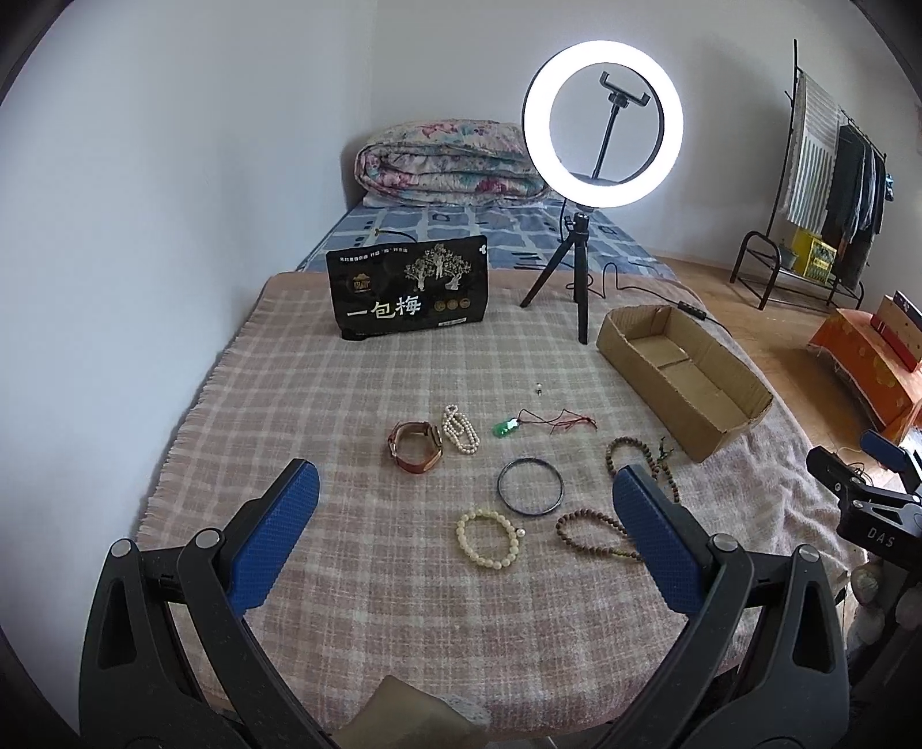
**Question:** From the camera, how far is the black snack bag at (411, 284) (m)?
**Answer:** ~0.511 meters

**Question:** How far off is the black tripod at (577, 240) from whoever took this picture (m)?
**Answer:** ~0.510 meters

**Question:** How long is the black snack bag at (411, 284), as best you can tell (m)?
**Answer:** ~0.233 meters

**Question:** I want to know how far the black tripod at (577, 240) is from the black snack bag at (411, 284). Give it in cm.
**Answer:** ~26.6 centimeters

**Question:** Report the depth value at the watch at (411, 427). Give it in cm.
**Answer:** ~38.7 centimeters

